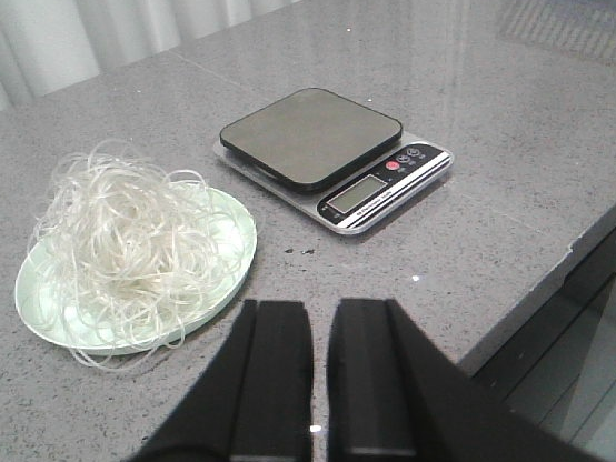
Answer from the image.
The spot at pixel (162, 345) has a depth from the camera of 38.7 centimeters.
Looking through the camera, the spot at pixel (331, 398) is about 9.3 centimeters away.
The depth at the spot at pixel (75, 431) is 34.5 centimeters.
In camera coordinates, the spot at pixel (218, 365) has a depth of 9.0 centimeters.
The spot at pixel (75, 431) and the spot at pixel (218, 365) sit about 30.3 centimeters from each other.
